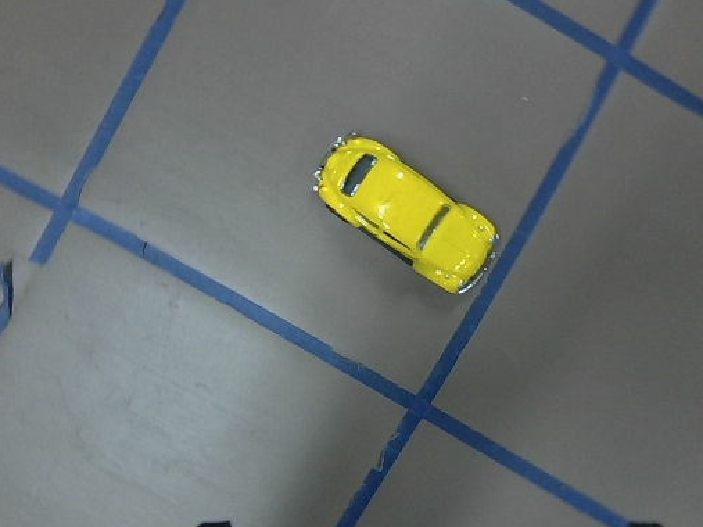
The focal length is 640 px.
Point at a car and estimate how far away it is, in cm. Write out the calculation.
Location: (365, 185)
Edges: (325, 156), (487, 270)
Span in the image = sqrt((487 - 325)^2 + (270 - 156)^2) = 198 px
Actual span: about 11.6 cm
Distance = focal length * actual span / span in the image = 640 * 11.6 / 198 = 37.5 cm
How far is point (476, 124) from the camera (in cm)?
38.5
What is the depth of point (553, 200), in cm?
39.0
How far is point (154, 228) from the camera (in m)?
0.384
